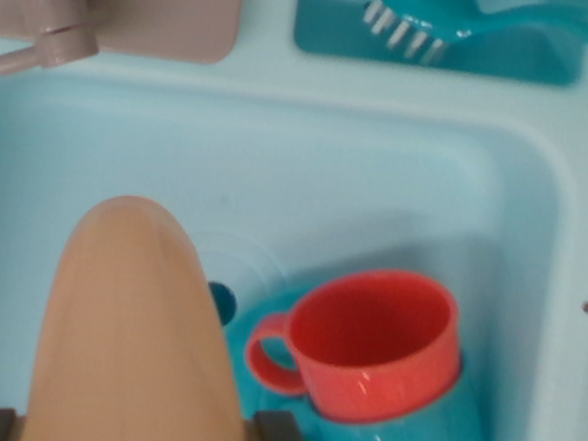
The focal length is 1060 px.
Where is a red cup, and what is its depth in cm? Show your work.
Pixel: (370, 336)
Endpoints: (245, 358), (458, 339)
Span in pixels = sqrt((458 - 245)**2 + (358 - 339)**2) = 214 px
Physical span ~ 7.8 cm
Depth = focal length * physical span / span in pixels = 1060 * 7.8 / 214 = 38.6 cm
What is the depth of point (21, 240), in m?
0.412
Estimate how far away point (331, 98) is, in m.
0.346
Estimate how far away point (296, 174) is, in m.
0.408
